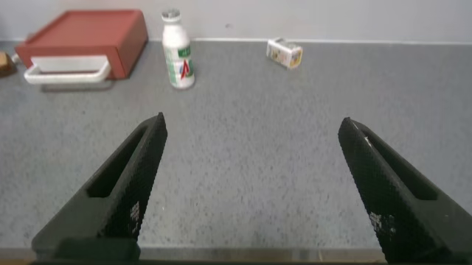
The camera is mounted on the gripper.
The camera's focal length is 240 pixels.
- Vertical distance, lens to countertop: 0.282 m.
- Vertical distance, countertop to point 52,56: 0.061 m.
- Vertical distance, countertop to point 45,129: 0.000 m.
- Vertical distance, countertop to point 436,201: 0.220 m.
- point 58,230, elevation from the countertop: 0.223 m.
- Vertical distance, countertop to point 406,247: 0.210 m.
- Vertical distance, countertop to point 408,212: 0.218 m.
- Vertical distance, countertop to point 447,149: 0.000 m.
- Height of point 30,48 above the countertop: 0.077 m.
